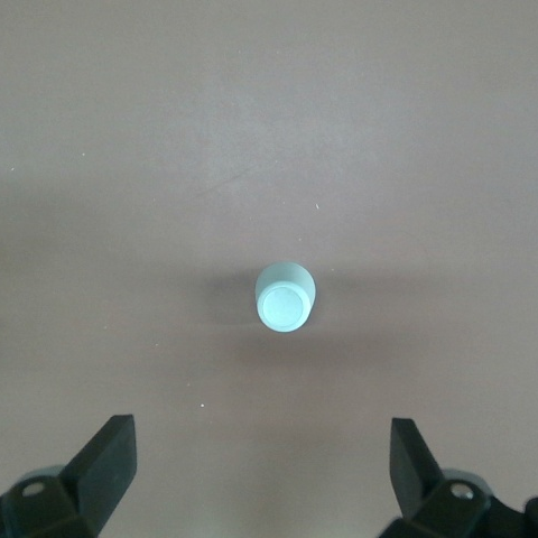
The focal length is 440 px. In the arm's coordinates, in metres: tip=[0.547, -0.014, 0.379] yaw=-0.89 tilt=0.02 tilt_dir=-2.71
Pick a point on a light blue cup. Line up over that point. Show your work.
Light blue cup: pixel (285, 285)
Spot straight below the gripper: (284, 290)
Gap right in the picture ≈ 0.001 m
Gap up in the picture ≈ 0.006 m
Picture right, in the arm's axes = (cos(yaw), sin(yaw)) = (cos(-0.89), sin(-0.89)) = (0.629, -0.777)
Picture up, in the arm's axes = (-sin(yaw), cos(yaw)) = (0.777, 0.629)
Move = gap right * picture right + gap up * picture up = 0.001 * (0.629, -0.777) + 0.006 * (0.777, 0.629) = (0.005, 0.003) m
Target = tip + move = (0.547, -0.014) + (0.005, 0.003) = (0.552, -0.011) m
Distance to move = sqrt(0.005^2 + 0.003^2) = 0.006 m
Lined up before the move (within 0.02 m)? 0.006 < 0.02, so yes
